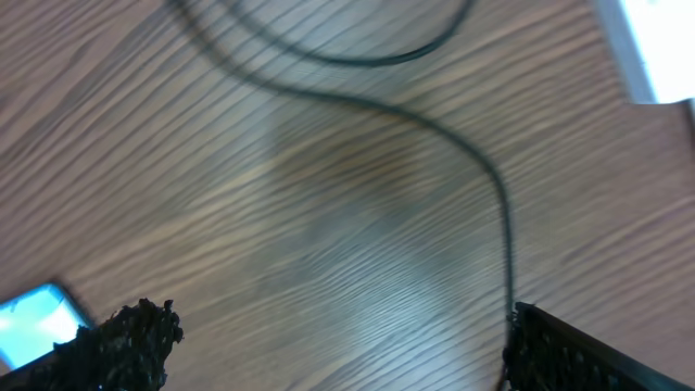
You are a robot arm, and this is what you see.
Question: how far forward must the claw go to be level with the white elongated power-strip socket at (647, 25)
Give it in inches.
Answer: 5.8 in.

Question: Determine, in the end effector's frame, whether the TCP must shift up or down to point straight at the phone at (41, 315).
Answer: Down.

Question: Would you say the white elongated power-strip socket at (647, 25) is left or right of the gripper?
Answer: Right.

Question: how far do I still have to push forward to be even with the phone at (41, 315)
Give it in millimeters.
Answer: 124 mm.

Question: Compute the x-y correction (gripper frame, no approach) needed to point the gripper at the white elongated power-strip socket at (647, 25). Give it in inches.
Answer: Right 6.6 in / up 3.0 in.

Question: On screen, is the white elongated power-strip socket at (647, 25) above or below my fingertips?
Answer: Above.

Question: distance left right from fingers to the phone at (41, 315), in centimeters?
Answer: Left 22.5 cm.

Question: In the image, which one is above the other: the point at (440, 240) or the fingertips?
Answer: The point at (440, 240).

